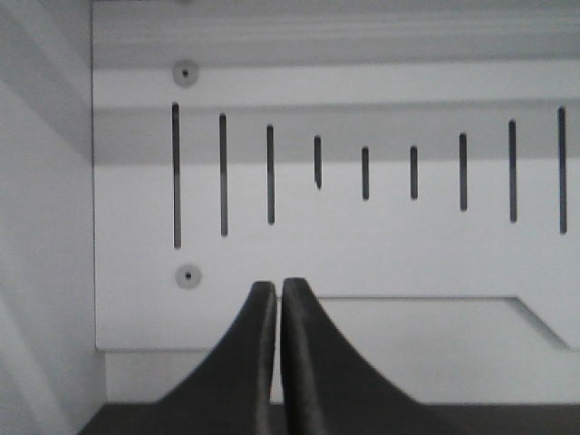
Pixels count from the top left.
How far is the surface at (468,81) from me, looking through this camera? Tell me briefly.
From the lens, the surface at (468,81) is about 92 centimetres away.
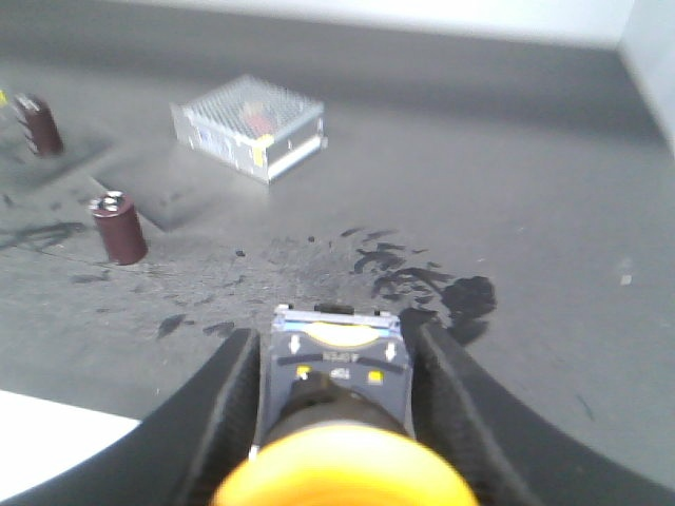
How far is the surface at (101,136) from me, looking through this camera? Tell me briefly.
From the lens, the surface at (101,136) is about 57 centimetres away.
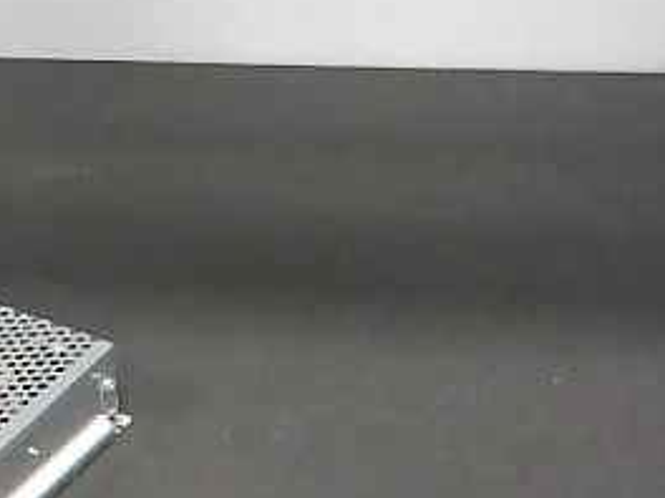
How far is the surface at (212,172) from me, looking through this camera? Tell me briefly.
From the lens, the surface at (212,172) is about 74 centimetres away.
